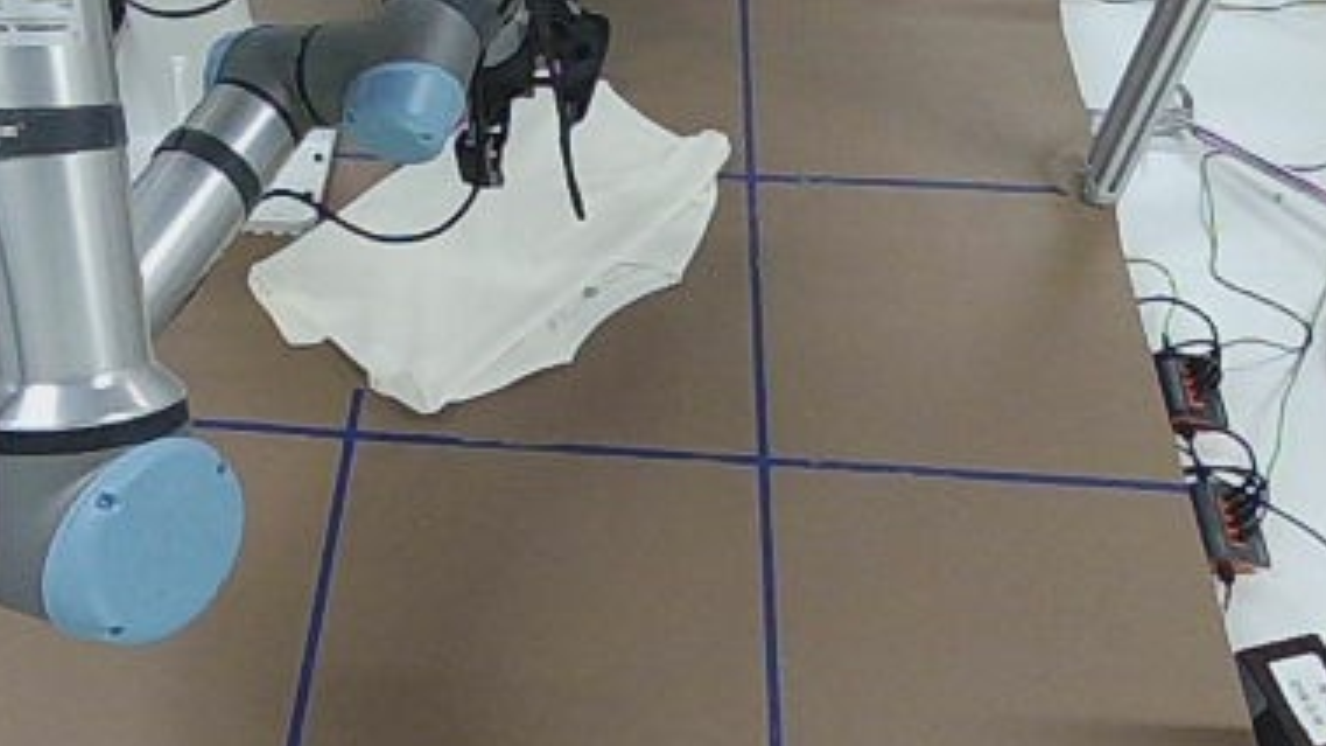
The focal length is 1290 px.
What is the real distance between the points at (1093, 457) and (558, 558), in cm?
52.8
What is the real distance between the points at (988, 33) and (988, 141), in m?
0.213
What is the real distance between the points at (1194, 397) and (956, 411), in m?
0.307
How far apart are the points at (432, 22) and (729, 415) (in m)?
0.535
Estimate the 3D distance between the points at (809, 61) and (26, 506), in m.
1.221
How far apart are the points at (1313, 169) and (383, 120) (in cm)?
133.6
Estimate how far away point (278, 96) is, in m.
0.926
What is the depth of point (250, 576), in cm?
115.8
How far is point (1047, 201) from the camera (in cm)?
143.8
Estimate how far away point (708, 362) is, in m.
1.305
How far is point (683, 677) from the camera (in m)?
1.103
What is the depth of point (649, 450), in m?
1.244
